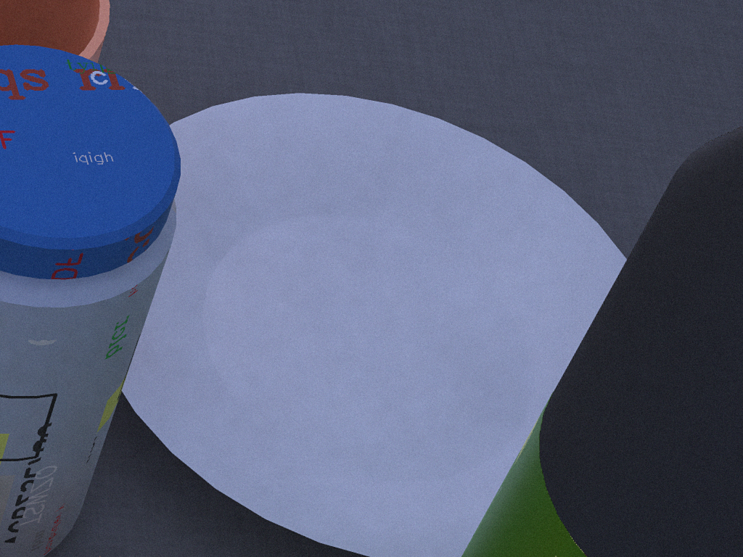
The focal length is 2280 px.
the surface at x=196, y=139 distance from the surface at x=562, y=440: 28.3 cm
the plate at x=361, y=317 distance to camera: 75.8 cm
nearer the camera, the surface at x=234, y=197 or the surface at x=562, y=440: the surface at x=562, y=440
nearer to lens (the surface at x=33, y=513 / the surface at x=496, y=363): the surface at x=33, y=513
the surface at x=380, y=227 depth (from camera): 78.9 cm
